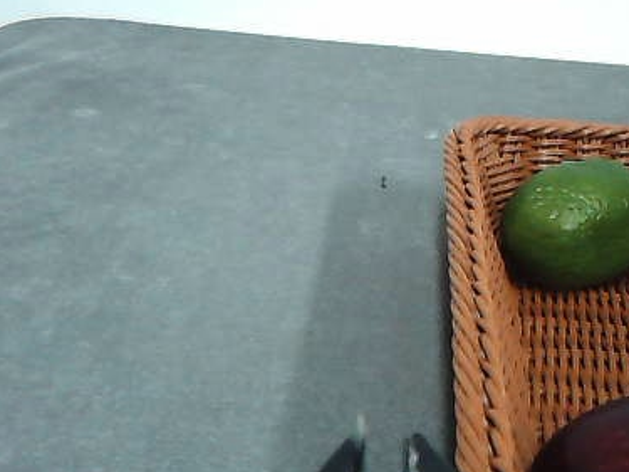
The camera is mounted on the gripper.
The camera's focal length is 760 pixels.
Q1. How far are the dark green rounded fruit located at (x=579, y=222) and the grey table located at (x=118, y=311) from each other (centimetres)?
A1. 20.9 cm

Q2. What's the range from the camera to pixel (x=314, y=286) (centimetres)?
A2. 37.3 cm

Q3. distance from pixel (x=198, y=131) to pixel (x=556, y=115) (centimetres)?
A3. 27.4 cm

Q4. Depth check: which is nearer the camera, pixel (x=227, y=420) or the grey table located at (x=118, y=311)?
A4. pixel (x=227, y=420)

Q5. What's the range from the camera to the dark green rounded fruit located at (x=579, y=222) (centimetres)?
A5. 32.1 cm

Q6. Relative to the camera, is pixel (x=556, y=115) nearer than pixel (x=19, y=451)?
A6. no

